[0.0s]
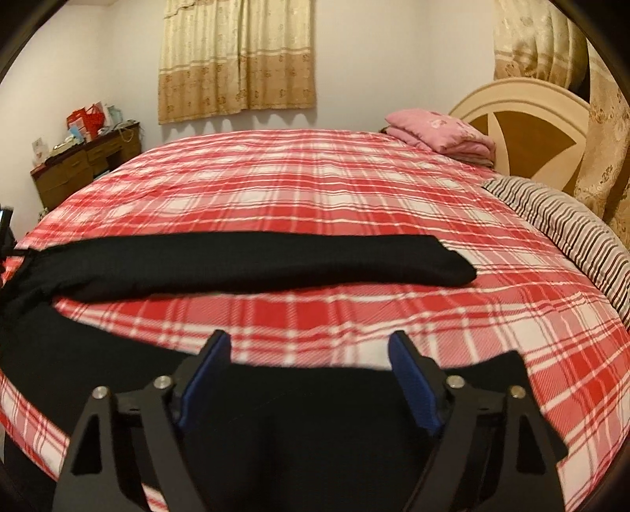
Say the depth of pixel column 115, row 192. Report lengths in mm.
around 543 millimetres
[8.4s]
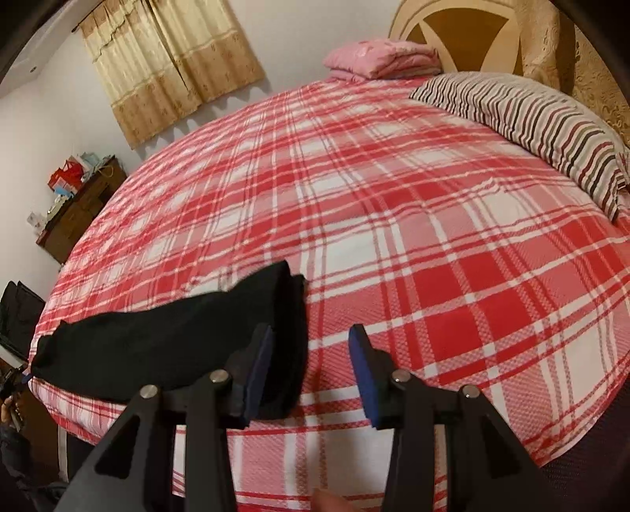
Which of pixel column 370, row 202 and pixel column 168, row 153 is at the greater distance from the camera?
pixel column 168, row 153
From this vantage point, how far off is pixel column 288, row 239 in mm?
around 263 millimetres
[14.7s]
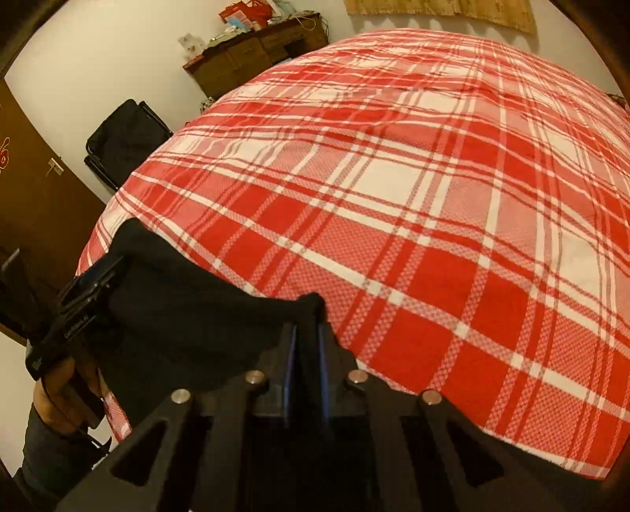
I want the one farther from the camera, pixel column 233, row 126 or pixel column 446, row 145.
pixel column 233, row 126
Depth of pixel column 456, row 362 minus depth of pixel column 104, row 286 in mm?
around -76 millimetres
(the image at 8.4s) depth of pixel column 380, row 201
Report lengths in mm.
around 254 millimetres
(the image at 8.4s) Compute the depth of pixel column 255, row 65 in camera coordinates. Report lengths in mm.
around 1551 millimetres
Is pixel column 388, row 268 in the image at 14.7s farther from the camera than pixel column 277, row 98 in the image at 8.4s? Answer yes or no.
no
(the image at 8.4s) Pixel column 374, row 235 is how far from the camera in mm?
around 221 millimetres
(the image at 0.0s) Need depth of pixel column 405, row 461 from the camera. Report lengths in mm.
around 113 millimetres
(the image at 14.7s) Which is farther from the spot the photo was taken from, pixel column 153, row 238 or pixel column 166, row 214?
pixel column 166, row 214
